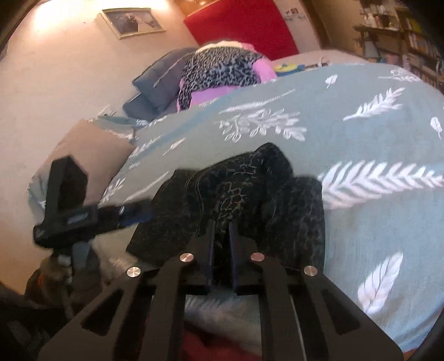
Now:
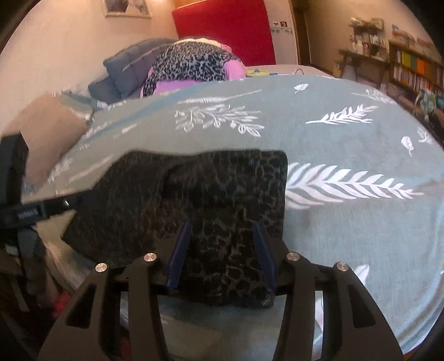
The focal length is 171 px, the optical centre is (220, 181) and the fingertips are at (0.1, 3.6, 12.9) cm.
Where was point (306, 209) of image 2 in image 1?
[351, 207]
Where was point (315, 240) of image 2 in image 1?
[358, 235]
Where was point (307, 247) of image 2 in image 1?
[352, 242]
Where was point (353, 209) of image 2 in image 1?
[390, 203]
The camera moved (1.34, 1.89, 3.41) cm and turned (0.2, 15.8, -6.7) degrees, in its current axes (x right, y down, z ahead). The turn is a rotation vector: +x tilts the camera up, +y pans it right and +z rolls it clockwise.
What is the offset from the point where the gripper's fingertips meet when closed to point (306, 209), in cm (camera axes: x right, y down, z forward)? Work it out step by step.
Same point in image 1: (351, 207)
Lens distortion: too large to triangulate
Estimated depth ≈ 18.1 cm
Right of the camera ≈ 10.2 cm
Down from the camera ≈ 3.4 cm
From the fingertips = (right, down, depth) − fingertips = (10.2, 3.4, 18.1) − (0.1, 3.6, 12.9) = (10.1, -0.2, 5.2) cm
If I closed now, would that point be between the fingertips? no
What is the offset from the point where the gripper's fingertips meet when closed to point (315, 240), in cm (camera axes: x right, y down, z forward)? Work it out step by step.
Same point in image 1: (358, 235)
Lens distortion: too large to triangulate
Estimated depth ≈ 14.6 cm
Right of the camera ≈ 9.6 cm
Down from the camera ≈ 6.0 cm
From the fingertips = (right, down, depth) − fingertips = (9.6, 6.0, 14.6) − (0.1, 3.6, 12.9) = (9.5, 2.4, 1.7) cm
If I closed now, would that point be between the fingertips? no
